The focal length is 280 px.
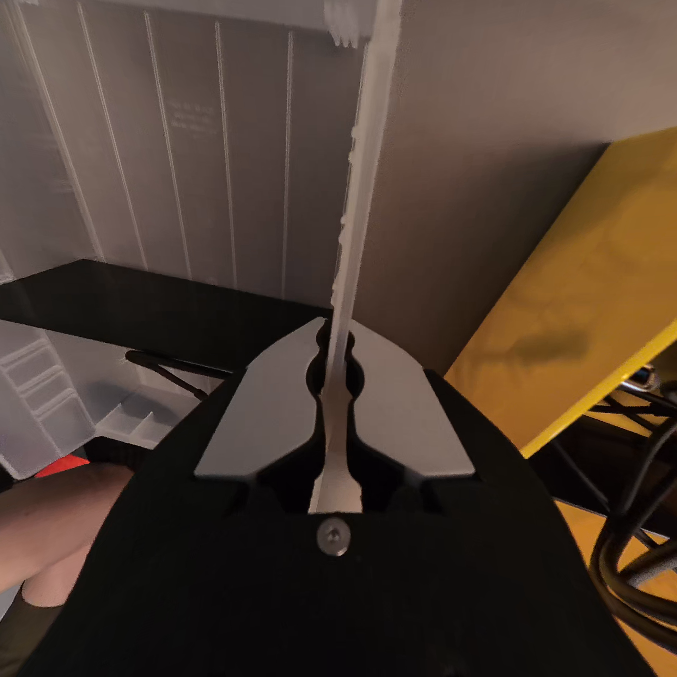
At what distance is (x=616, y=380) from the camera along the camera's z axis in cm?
7.4

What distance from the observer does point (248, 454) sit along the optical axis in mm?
69

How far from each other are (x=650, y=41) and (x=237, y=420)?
20.1cm

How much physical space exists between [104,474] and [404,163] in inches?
17.65

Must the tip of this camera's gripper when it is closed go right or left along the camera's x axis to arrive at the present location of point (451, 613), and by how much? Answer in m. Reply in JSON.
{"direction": "right", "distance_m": 0.018}

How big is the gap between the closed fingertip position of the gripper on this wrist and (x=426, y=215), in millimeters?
78

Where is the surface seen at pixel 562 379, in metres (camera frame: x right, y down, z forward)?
(0.071, 0.013, 0.090)

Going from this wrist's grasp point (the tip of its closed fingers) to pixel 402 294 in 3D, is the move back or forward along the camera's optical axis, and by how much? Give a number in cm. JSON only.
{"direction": "forward", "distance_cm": 3.6}

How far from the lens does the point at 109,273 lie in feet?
0.630

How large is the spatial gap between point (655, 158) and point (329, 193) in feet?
0.421

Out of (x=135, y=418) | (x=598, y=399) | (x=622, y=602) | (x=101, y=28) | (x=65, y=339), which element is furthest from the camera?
(x=135, y=418)

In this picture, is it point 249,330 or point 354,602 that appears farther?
point 249,330

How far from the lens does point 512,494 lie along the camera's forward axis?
60 millimetres

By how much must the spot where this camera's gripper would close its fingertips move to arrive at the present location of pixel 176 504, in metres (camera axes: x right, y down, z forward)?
(-0.032, 0.041, -0.086)

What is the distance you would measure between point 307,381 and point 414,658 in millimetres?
64

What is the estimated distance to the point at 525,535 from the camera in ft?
0.177

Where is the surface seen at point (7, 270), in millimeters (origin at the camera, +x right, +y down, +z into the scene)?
(-194, -40, 167)

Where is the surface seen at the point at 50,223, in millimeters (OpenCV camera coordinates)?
(-182, -72, 179)

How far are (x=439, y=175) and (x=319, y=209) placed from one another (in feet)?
0.215

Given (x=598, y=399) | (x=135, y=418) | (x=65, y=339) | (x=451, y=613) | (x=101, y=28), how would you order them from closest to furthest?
(x=451, y=613)
(x=598, y=399)
(x=101, y=28)
(x=65, y=339)
(x=135, y=418)

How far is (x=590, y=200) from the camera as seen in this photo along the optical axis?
120 mm

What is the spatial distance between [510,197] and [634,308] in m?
0.092

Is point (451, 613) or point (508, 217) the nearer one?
point (451, 613)

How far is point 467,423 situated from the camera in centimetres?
7.6

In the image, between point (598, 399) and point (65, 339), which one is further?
point (65, 339)

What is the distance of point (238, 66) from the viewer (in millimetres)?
135

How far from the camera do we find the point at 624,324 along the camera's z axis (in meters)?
0.077
